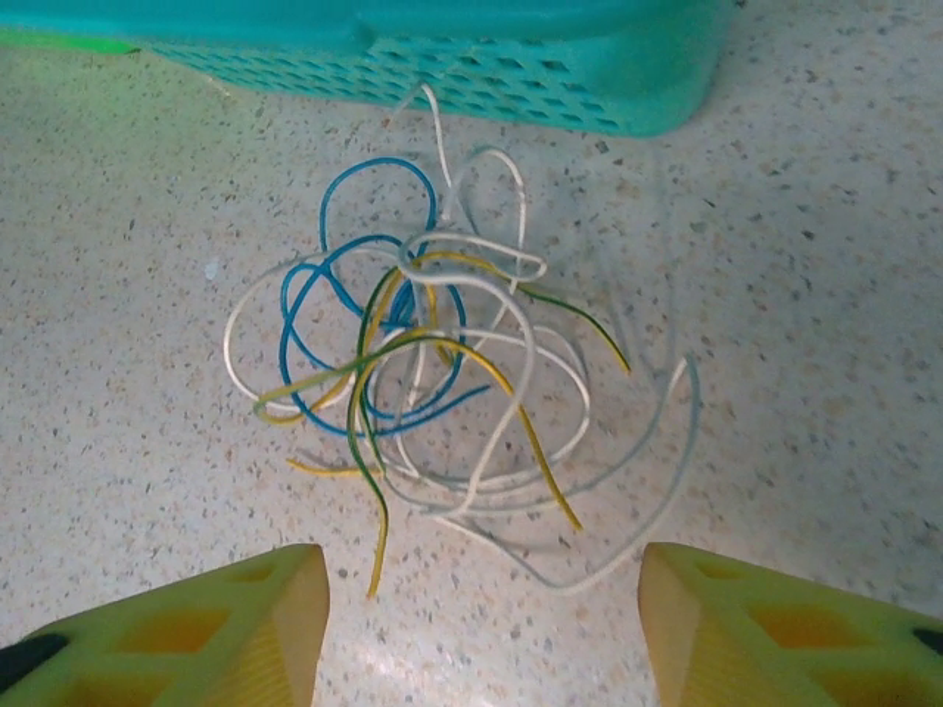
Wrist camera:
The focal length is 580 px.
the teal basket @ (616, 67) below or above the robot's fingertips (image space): above
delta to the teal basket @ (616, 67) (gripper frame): right: 2.7 centimetres; up: 7.4 centimetres; forward: 6.1 centimetres
